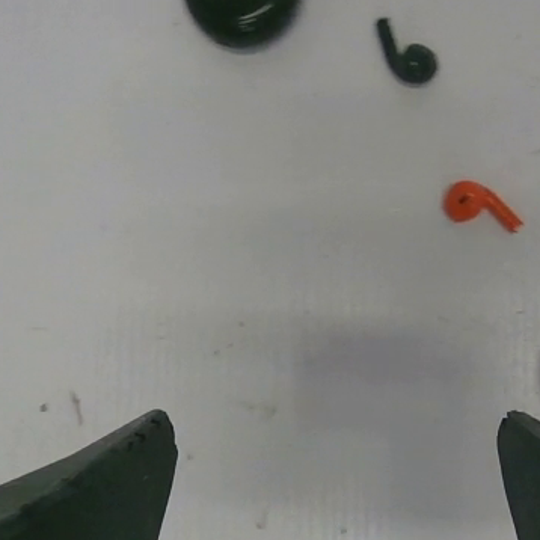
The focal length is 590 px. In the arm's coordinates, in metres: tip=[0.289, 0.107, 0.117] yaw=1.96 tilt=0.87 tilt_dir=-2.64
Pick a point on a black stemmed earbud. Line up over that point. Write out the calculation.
Black stemmed earbud: pixel (412, 65)
Going straight down, the gripper lands at: (371, 392)
Error right in the picture ≈ 0.017 m
Error up in the picture ≈ 0.132 m
Picture right, in the arm's axes = (cos(yaw), sin(yaw)) = (cos(1.96), sin(1.96)) = (-0.379, 0.925)
Picture up, in the arm's axes = (-sin(yaw), cos(yaw)) = (-0.925, -0.379)
Move = error right * picture right + error up * picture up = 0.017 * (-0.379, 0.925) + 0.132 * (-0.925, -0.379) = (-0.129, -0.034) m
Goal = tip + move = (0.289, 0.107) + (-0.129, -0.034) = (0.160, 0.073) m
Length of the move = sqrt((-0.129)^2 + (-0.034)^2) = 0.133 m
Already lined up (within 0.02 m)? 0.133 >= 0.02, so no
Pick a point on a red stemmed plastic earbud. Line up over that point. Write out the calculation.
Red stemmed plastic earbud: pixel (466, 199)
Going straight down, the gripper lands at: (371, 392)
Error right in the picture ≈ 0.039 m
Error up in the picture ≈ 0.078 m
Picture right, in the arm's axes = (cos(yaw), sin(yaw)) = (cos(1.96), sin(1.96)) = (-0.379, 0.925)
Picture up, in the arm's axes = (-sin(yaw), cos(yaw)) = (-0.925, -0.379)
Move = error right * picture right + error up * picture up = 0.039 * (-0.379, 0.925) + 0.078 * (-0.925, -0.379) = (-0.087, 0.007) m
Goal = tip + move = (0.289, 0.107) + (-0.087, 0.007) = (0.202, 0.114) m
Length of the move = sqrt((-0.087)^2 + 0.007^2) = 0.087 m
Already lined up (within 0.02 m)? 0.087 >= 0.02, so no
